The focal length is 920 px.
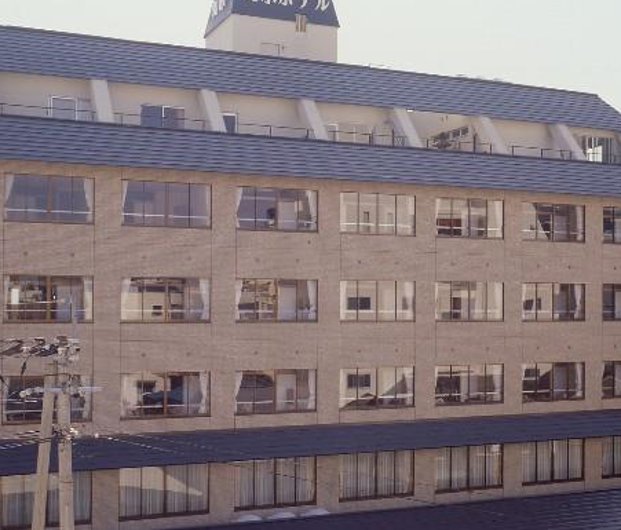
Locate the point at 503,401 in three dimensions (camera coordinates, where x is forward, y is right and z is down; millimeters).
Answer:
(33250, 7080, 5000)

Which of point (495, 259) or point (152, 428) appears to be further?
point (495, 259)

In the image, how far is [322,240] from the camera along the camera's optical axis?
101 ft

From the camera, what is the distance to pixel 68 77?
31.4 metres

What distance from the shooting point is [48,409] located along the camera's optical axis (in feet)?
45.8

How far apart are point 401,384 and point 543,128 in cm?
1371

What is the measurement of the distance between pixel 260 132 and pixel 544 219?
36.4ft

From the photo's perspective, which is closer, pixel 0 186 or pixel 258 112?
pixel 0 186

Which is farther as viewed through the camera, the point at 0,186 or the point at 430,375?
the point at 430,375

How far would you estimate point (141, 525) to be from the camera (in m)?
27.4

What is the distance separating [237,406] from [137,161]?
8218 mm

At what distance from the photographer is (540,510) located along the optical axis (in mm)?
31738

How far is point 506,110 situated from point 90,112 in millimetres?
16277

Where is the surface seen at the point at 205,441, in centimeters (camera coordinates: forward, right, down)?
(2822, -325, 548)

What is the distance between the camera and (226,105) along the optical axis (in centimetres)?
3367

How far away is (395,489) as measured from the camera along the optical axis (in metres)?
31.1

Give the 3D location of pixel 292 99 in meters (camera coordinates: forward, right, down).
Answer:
(34.18, -0.65, -6.03)

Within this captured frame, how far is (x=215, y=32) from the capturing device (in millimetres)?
45709

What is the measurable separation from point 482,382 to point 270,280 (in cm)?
902

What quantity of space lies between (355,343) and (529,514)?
857 cm

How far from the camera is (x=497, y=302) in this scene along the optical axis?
3340cm
